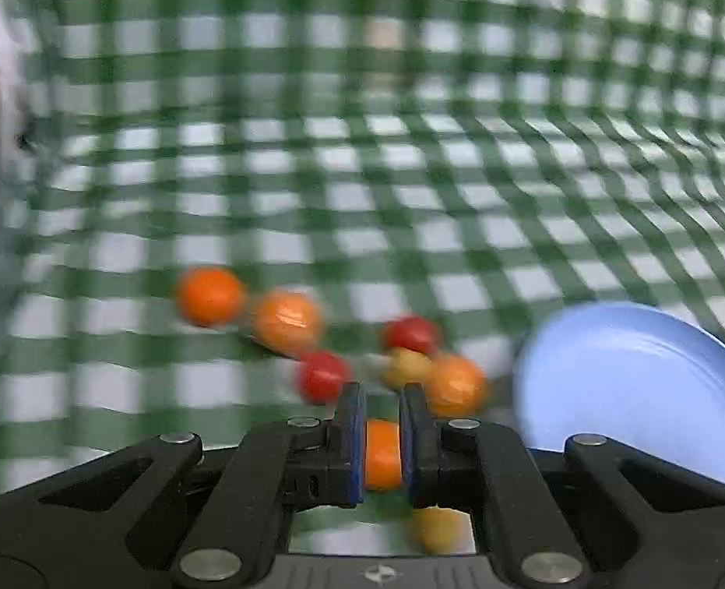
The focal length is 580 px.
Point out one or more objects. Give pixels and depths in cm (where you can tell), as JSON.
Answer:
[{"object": "small orange fruit", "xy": [381, 455]}, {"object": "green checked cloth", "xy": [478, 173], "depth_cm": 53.6}, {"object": "light blue plate", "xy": [650, 391], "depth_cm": 36.7}]

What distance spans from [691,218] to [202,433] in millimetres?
509

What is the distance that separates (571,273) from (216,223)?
0.284 metres

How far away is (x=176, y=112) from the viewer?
0.531 metres

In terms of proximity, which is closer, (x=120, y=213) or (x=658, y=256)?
(x=120, y=213)

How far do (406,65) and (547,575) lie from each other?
22.79 inches

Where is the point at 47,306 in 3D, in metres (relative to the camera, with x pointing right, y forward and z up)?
(-0.209, 0.345, -0.011)

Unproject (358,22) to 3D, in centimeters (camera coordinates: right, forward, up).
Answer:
(-0.6, 53.2, 26.8)

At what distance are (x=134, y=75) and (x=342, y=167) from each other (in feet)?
0.729

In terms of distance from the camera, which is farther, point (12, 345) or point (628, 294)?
point (628, 294)

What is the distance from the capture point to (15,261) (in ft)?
1.230

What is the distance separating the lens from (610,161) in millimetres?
576

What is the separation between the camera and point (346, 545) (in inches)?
10.93

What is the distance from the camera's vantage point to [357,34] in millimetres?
539

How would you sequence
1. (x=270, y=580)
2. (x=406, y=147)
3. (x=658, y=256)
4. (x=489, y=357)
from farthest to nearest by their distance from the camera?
(x=406, y=147), (x=658, y=256), (x=489, y=357), (x=270, y=580)

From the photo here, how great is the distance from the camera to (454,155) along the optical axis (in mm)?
546

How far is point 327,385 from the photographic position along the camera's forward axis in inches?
13.09

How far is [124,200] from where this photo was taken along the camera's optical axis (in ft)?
1.455
